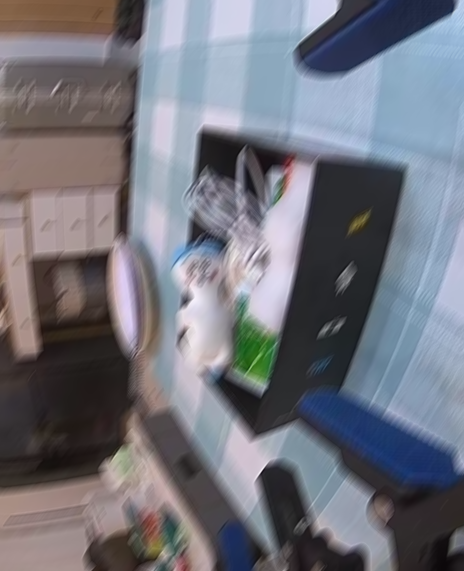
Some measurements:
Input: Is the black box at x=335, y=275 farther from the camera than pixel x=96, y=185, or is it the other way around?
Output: I think pixel x=96, y=185.
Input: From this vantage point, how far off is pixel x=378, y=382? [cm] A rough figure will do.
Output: About 26 cm.
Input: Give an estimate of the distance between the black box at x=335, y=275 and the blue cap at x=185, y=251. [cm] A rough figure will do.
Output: They're about 13 cm apart.
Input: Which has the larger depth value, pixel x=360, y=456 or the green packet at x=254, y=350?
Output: The green packet at x=254, y=350 is further away.
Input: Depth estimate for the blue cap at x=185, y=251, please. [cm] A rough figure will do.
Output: Around 30 cm.
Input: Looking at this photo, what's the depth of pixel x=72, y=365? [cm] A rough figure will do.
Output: It's about 241 cm away.
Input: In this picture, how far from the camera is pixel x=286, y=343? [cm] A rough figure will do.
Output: That's 22 cm.
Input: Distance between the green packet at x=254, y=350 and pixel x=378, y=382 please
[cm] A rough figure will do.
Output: Roughly 9 cm.
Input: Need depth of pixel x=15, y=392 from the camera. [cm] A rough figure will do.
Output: I'd say 228 cm.
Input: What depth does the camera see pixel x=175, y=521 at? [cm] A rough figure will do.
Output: Roughly 107 cm from the viewpoint.
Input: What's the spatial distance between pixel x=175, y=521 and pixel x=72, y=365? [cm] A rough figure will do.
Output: About 163 cm.
